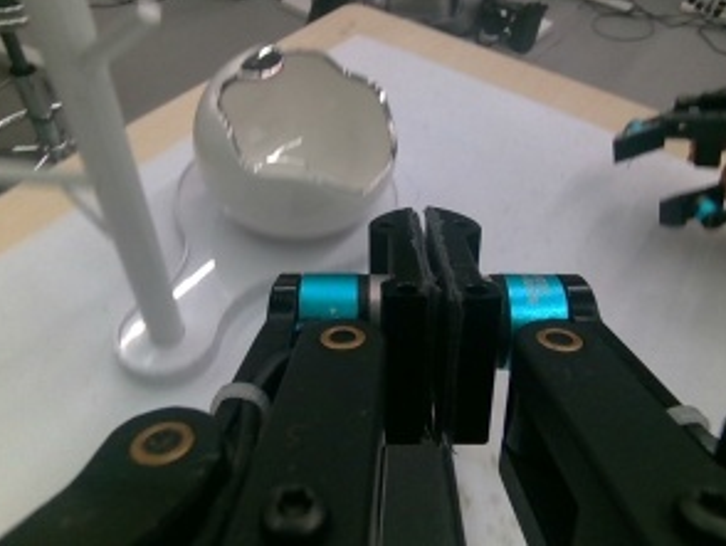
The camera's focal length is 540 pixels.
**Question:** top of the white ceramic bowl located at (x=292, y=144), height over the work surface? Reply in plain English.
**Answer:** It reaches 11.9 cm.

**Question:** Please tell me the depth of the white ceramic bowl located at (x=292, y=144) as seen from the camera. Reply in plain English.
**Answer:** Depth: 39.5 cm.

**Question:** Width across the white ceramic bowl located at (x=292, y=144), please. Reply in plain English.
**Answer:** 13.0 cm or so.

